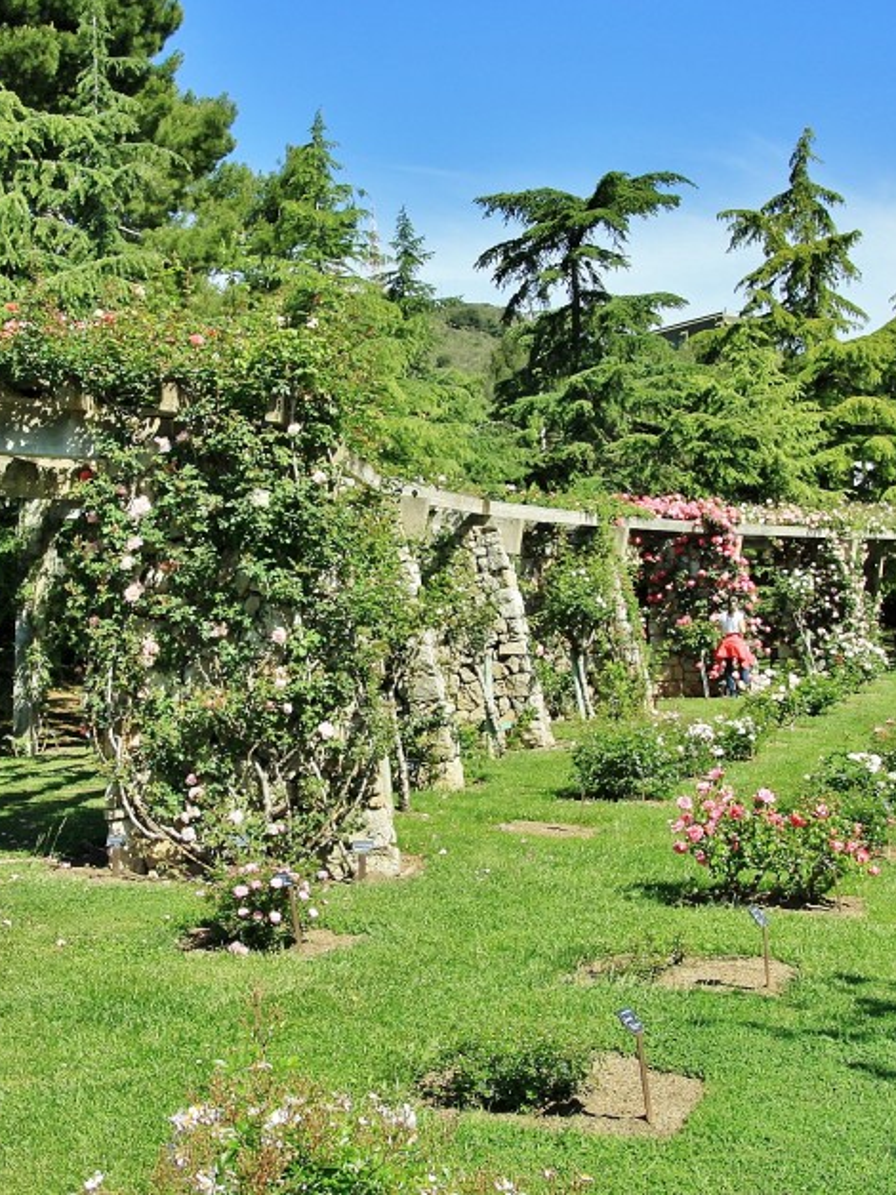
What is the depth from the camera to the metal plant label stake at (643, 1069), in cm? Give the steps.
Edge pixels: (624, 1007), (653, 1118)
Actual size across the line of sight ≈ 33.7 cm
Size in the image = √((653 − 624)² + (1118 − 1007)²) = 115 px
Focal length ≈ 1350 px
Depth = focal length × actual size / size in the image = 1350 × 33.7 / 115 = 395.6 cm
